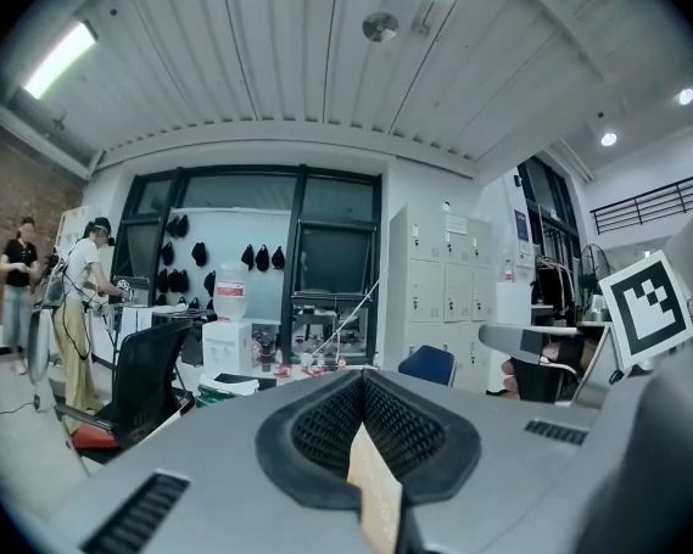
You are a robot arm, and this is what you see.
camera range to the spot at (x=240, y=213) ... 8 feet
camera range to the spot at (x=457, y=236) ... 5 feet
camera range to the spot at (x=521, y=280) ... 8 feet
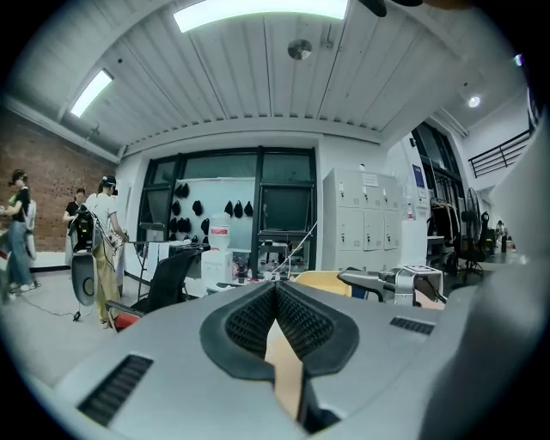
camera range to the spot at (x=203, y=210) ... 8 feet
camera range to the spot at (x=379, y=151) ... 8 feet
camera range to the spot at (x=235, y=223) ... 8 feet
